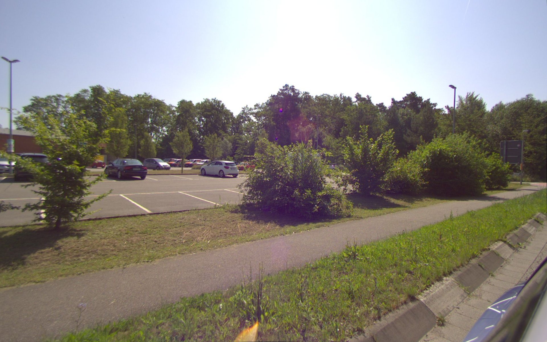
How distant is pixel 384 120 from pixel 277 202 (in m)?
54.6

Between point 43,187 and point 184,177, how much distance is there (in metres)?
17.5

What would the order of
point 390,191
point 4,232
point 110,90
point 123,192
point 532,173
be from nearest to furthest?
point 4,232 → point 110,90 → point 123,192 → point 390,191 → point 532,173

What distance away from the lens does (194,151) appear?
256ft

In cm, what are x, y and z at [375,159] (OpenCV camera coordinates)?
(537, -39, 1439)

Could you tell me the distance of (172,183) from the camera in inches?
718

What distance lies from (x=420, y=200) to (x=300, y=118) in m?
56.6

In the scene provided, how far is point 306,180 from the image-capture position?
1048 cm

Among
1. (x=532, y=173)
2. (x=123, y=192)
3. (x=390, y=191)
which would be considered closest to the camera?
(x=123, y=192)

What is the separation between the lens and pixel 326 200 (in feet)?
33.5

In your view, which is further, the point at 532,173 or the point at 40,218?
the point at 532,173

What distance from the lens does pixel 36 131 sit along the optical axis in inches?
234

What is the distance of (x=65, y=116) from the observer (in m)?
5.93

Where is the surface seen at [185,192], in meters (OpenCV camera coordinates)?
(-4.24, 1.18, 14.18)

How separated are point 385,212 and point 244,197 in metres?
5.22

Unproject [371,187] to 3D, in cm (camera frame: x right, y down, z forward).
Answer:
(521, 100, 1454)

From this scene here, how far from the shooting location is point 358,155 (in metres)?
15.3

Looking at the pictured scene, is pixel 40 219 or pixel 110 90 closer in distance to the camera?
pixel 40 219

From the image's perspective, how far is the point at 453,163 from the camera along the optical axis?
57.9ft

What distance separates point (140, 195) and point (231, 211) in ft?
18.0

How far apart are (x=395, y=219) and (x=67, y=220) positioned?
360 inches

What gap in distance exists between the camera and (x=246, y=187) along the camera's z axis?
1043 centimetres

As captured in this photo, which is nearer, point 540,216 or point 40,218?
point 40,218
